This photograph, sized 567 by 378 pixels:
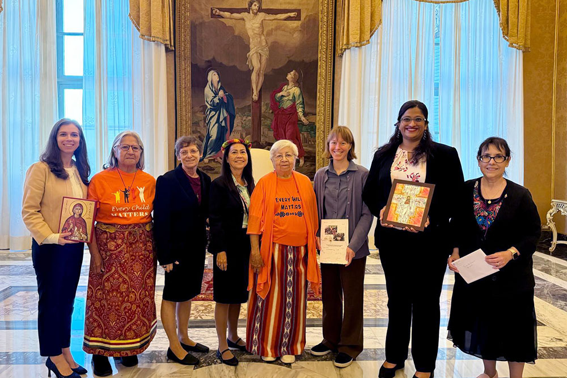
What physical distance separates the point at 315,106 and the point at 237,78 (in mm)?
1500

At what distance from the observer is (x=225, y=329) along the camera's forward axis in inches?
116

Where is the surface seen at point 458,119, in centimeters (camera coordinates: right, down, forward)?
(324, -129, 725)

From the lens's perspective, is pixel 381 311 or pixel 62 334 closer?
pixel 62 334

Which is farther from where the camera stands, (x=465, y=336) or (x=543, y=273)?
(x=543, y=273)

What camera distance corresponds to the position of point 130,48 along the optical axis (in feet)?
22.3

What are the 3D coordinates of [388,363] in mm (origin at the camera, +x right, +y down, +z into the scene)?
(742, 1230, 2764)

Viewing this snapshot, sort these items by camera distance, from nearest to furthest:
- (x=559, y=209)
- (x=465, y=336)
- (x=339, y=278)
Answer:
(x=465, y=336)
(x=339, y=278)
(x=559, y=209)

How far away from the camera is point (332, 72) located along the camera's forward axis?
713cm

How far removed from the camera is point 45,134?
22.4ft

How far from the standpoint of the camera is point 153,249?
2.83 m

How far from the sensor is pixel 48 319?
8.32 ft

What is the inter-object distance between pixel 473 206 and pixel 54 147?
2.71 m

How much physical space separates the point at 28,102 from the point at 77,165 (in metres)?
5.19

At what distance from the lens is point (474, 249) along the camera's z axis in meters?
2.44

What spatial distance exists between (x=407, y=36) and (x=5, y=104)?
23.4 feet

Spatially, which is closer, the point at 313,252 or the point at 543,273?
the point at 313,252

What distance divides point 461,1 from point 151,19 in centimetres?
551

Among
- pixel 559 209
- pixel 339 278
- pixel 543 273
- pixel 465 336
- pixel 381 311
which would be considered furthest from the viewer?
pixel 559 209

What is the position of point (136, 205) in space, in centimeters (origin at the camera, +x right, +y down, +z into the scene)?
(-101, 11, 270)

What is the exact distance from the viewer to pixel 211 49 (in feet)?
22.9

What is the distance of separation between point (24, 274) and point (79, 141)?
3785 millimetres

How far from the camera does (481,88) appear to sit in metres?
7.30
